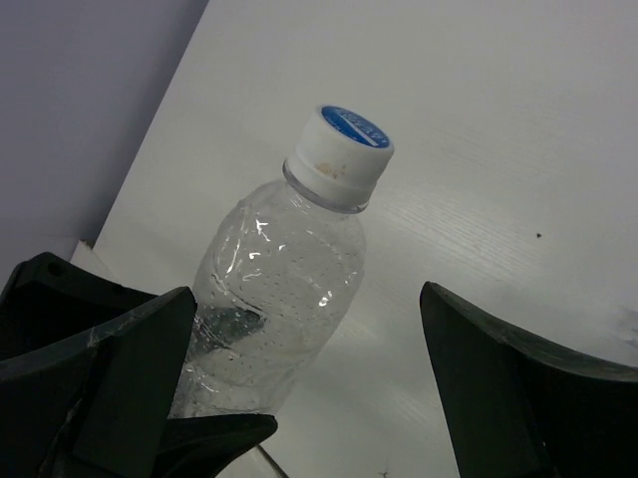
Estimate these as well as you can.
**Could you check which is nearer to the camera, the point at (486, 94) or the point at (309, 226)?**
the point at (309, 226)

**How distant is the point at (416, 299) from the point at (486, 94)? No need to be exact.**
0.19 metres

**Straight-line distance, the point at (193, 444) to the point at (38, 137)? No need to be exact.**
0.56 metres

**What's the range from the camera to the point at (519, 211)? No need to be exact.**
0.32 metres

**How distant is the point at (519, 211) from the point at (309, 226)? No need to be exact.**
0.24 metres

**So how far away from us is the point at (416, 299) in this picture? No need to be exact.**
0.35 metres

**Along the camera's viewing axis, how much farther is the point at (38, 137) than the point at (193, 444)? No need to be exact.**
0.38 metres

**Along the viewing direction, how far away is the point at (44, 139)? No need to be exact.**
0.56 metres

